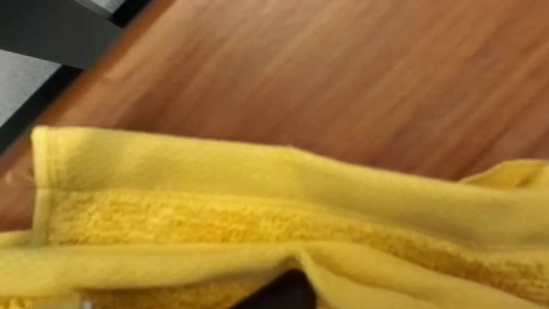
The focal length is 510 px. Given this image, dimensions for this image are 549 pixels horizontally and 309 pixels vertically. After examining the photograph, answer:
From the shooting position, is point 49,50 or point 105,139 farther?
point 49,50

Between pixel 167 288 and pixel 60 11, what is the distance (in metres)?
0.415

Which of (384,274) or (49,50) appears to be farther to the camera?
(49,50)

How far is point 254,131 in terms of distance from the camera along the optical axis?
13.9 centimetres

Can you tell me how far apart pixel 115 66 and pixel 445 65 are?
0.088 meters

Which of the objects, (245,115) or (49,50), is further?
(49,50)

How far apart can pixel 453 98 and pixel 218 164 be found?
0.217 feet

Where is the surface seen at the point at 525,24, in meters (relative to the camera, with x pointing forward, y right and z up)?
(0.133, 0.068, 0.035)

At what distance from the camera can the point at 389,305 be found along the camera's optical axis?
0.126 meters

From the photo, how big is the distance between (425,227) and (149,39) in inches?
3.49

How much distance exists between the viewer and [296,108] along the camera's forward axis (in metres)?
0.138

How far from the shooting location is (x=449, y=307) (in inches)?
4.99

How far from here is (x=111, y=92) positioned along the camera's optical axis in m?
0.140

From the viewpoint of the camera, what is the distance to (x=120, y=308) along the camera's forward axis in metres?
0.139

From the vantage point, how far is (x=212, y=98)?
13.9cm

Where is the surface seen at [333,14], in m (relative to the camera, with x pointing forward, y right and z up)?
(0.136, 0.016, 0.037)

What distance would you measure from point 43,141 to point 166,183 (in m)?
0.032

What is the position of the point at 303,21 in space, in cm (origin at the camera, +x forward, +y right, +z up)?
(13.6, 0.8, 3.5)

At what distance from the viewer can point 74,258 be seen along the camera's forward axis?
138mm

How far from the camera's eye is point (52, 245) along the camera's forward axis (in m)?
0.141

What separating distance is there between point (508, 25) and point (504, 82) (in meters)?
0.015
